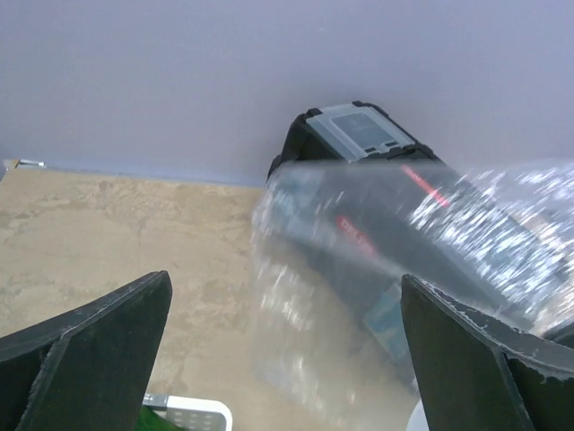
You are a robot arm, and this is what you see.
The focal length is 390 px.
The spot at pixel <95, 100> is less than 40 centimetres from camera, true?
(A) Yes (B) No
(B)
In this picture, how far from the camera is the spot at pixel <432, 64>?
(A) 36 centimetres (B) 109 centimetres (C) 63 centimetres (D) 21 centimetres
(C)
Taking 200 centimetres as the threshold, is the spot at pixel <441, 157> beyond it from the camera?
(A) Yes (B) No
(B)
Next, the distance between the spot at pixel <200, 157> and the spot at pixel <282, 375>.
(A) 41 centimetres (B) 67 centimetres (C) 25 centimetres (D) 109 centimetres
(A)
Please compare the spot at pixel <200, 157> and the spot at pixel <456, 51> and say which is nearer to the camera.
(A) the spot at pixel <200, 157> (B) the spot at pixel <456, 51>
(B)
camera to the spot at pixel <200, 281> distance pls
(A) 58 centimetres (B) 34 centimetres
(A)
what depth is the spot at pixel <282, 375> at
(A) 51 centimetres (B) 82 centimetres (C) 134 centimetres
(A)
